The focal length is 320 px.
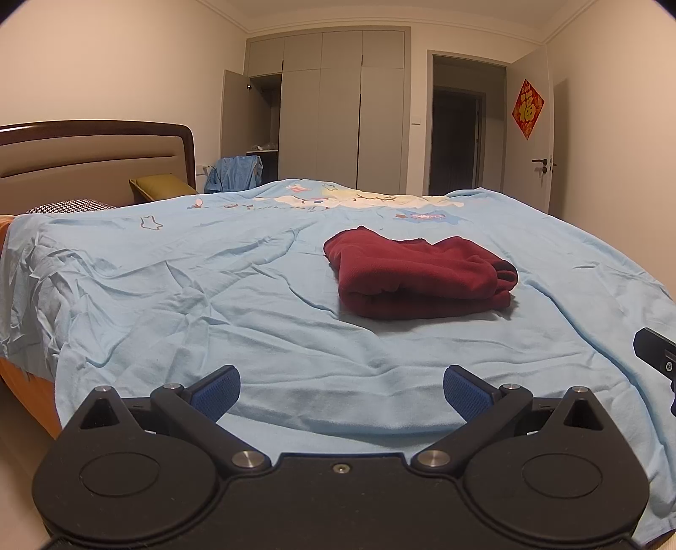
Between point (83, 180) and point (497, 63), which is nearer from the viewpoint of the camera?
point (83, 180)

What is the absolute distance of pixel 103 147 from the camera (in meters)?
1.278

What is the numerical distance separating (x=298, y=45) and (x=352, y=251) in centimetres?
335.5

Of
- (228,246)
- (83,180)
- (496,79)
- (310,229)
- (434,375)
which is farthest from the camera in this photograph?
(496,79)

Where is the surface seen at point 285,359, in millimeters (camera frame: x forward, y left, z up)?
(263, 48, -57)

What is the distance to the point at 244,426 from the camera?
0.674ft

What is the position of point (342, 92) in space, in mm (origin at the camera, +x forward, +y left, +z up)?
(2690, 1, 1969)

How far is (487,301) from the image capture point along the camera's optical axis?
13.64 inches

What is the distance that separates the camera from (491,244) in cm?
67.0

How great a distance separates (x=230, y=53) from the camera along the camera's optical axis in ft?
7.995

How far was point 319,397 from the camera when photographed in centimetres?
22.8

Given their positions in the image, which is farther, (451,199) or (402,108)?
(402,108)

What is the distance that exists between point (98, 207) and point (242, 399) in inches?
51.35

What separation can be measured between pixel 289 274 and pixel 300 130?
295.7 cm

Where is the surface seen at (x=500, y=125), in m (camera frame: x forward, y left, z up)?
(3.431, -2.119, 2.225)

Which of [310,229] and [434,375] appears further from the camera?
[310,229]

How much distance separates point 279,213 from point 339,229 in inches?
12.61

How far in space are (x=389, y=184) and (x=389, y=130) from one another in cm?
54.3

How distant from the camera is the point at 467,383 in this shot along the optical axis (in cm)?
11.9

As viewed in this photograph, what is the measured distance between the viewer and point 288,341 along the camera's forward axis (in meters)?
0.286

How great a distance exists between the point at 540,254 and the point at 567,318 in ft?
1.052

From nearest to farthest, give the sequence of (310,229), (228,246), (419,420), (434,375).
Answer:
(419,420) → (434,375) → (228,246) → (310,229)

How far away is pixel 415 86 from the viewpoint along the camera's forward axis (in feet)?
8.370
